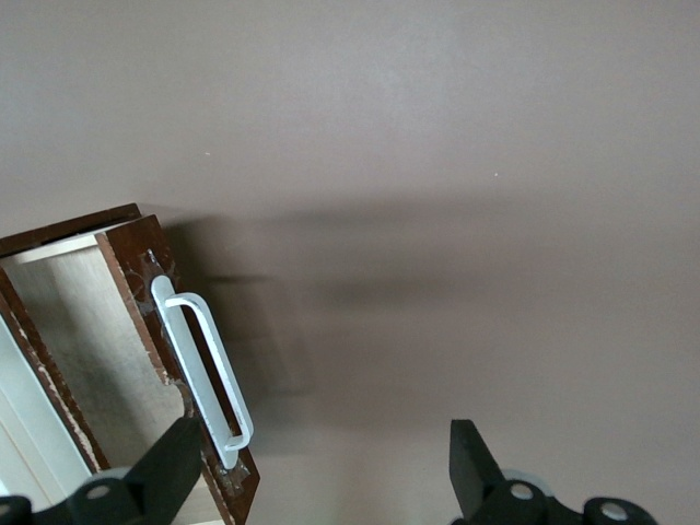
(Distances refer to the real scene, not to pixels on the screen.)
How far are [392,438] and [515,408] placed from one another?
0.579 feet

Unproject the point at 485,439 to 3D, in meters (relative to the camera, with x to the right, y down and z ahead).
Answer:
(0.185, 0.239, 0.593)

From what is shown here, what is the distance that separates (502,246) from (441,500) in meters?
0.404

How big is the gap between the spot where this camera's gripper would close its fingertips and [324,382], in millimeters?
437

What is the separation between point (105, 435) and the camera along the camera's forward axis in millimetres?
446

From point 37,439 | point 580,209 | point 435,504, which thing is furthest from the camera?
point 435,504

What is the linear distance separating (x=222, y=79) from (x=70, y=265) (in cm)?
25.1

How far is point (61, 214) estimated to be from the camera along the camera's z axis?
539 millimetres

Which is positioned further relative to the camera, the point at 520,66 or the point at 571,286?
the point at 571,286

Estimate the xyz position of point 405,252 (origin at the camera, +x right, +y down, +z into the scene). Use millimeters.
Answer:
(62, -20, 512)

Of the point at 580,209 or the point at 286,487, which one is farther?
the point at 286,487

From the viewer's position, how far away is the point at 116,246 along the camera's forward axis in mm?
348

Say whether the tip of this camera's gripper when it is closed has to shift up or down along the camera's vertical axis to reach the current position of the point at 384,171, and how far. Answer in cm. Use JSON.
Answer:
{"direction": "up", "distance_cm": 16.4}

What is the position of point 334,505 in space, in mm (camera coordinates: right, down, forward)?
(-30, 372, 663)

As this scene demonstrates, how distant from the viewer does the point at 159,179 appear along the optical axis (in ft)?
1.679

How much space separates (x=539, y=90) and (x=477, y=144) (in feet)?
0.265

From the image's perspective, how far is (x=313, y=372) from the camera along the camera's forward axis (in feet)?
1.913

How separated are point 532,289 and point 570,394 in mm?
163

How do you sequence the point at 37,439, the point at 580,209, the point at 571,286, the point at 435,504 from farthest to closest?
the point at 435,504 > the point at 571,286 > the point at 580,209 > the point at 37,439

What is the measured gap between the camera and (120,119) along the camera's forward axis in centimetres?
49.2

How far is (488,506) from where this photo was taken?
10.1cm

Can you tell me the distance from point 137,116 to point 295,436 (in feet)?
1.560

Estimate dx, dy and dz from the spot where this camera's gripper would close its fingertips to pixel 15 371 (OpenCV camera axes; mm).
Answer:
(-265, 32, 183)

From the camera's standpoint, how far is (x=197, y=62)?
1.517 ft

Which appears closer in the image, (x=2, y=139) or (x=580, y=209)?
(x=580, y=209)

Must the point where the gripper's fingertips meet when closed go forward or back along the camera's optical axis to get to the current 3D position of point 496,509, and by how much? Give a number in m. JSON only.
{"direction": "back", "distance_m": 0.065}

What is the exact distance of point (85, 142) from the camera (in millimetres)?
505
